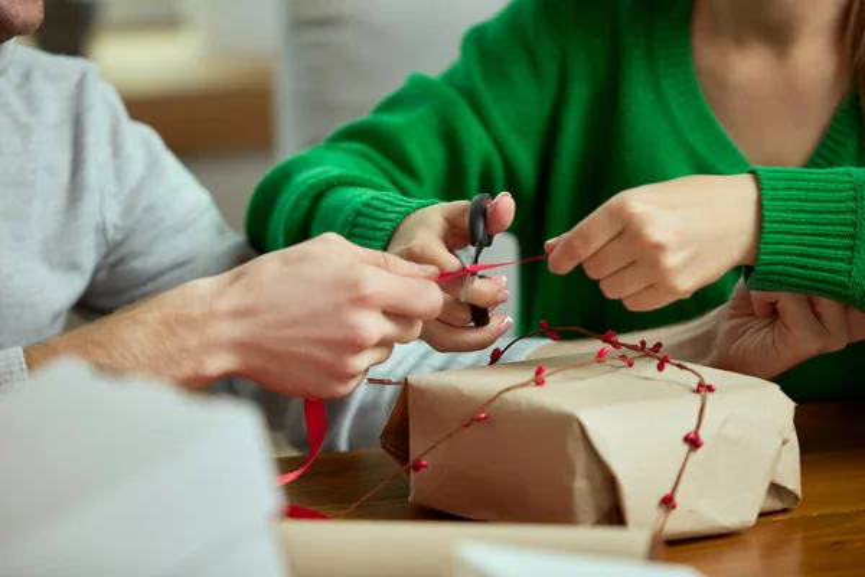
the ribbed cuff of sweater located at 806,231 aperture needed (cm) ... 9.4
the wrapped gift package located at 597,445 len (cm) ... 27.3
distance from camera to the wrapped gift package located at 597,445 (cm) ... 108.6
